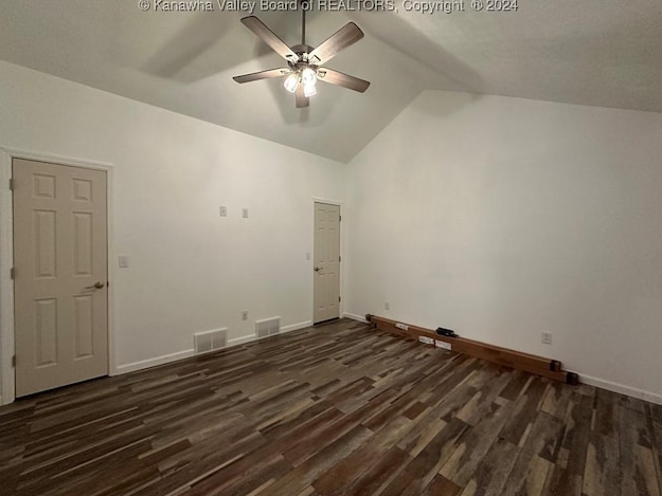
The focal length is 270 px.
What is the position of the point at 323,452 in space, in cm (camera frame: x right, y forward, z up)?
(-5, 188, -143)

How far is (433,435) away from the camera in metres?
2.07

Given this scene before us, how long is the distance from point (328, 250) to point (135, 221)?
2970 mm

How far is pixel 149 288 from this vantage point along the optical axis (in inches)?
121

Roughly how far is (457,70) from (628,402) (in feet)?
12.4

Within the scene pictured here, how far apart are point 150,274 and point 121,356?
3.02ft

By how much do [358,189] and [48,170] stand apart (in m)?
4.10

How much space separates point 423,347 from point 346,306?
1.78 meters

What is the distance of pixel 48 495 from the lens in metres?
1.53

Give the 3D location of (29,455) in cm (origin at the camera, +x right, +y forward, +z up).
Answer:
(-208, 183, -143)

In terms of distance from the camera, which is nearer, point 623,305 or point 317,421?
point 317,421

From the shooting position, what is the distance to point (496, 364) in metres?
3.35

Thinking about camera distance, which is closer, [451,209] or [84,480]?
[84,480]

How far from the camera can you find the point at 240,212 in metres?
3.79

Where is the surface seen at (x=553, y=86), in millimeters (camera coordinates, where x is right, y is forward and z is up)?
(2208, 2715, 1610)

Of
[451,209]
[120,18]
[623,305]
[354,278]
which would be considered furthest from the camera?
[354,278]

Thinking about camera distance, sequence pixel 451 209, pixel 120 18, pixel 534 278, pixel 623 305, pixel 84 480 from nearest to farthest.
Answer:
pixel 84 480, pixel 120 18, pixel 623 305, pixel 534 278, pixel 451 209

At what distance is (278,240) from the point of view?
4.24 metres

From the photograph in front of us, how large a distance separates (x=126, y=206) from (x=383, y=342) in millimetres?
3704

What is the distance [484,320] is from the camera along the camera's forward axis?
359 centimetres

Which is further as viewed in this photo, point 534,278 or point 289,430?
point 534,278

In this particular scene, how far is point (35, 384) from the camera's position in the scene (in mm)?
2480

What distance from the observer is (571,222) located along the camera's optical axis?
9.81 feet
